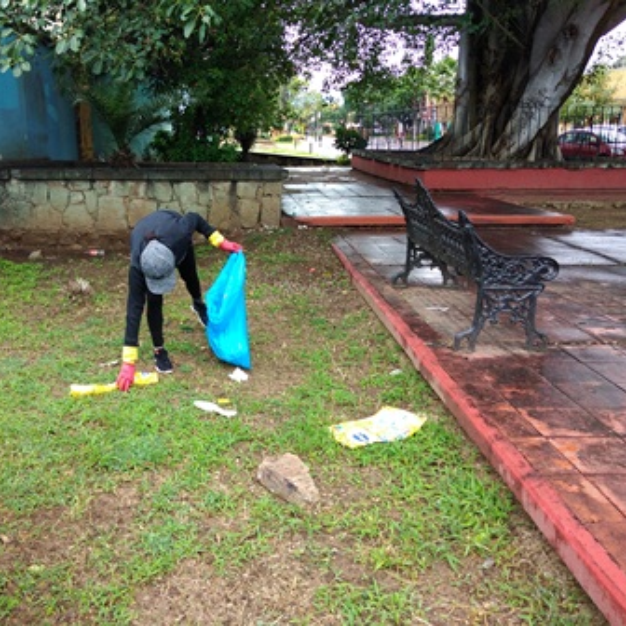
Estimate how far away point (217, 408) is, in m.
3.343
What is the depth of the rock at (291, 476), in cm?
262.8
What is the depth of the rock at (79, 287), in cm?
559.5
